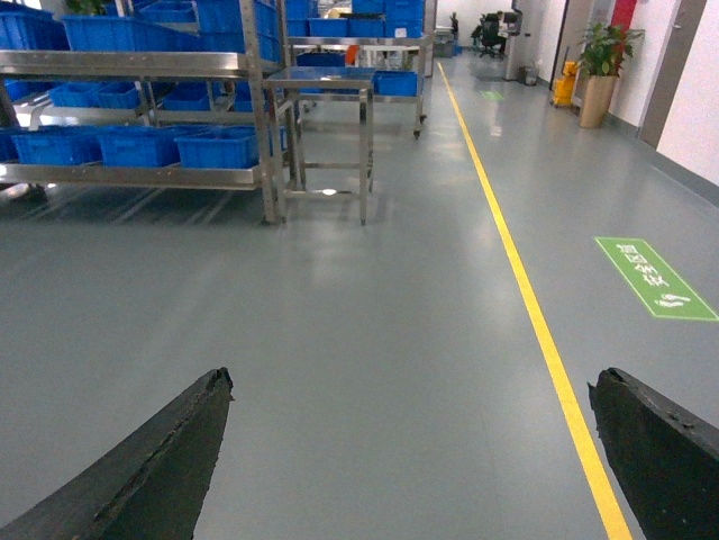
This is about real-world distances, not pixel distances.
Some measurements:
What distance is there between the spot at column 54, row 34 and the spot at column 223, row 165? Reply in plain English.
A straight line from the spot at column 54, row 34 to the spot at column 223, row 165 would be 1.01m long.
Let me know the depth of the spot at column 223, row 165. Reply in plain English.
From the lens, the spot at column 223, row 165 is about 2.32m away.
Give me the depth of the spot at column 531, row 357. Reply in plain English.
Measured from the camera, the spot at column 531, row 357 is 1.63m away.
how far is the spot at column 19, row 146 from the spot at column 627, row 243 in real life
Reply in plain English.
The segment joining the spot at column 627, row 243 and the spot at column 19, row 146 has a length of 3.28m.
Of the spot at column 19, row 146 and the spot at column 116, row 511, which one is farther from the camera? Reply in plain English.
Between the spot at column 19, row 146 and the spot at column 116, row 511, the one that lies farther from the camera is the spot at column 19, row 146.
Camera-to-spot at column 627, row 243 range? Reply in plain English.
In this image, the depth of the spot at column 627, row 243 is roughly 2.44m.
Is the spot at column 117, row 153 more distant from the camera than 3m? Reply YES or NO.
NO
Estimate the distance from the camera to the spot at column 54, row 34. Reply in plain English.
The distance from the camera to the spot at column 54, row 34 is 2.21m.
